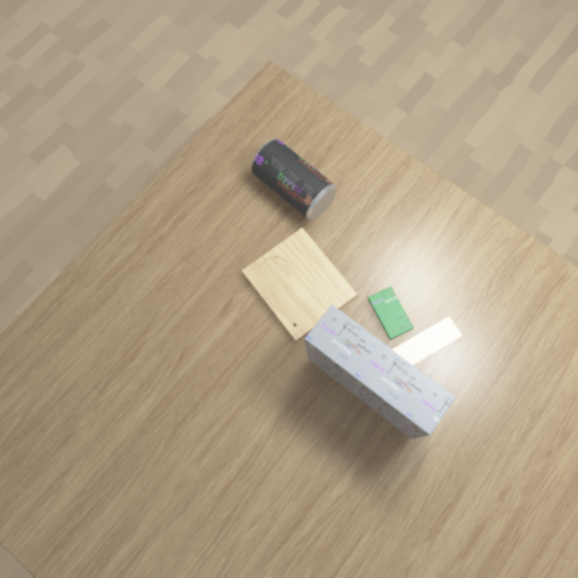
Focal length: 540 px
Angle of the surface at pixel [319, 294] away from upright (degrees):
90
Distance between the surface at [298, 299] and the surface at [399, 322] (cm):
15
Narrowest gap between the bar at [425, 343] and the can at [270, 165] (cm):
23
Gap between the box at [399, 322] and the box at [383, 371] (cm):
4
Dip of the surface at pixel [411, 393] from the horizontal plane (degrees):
0
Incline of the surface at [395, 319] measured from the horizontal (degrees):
0
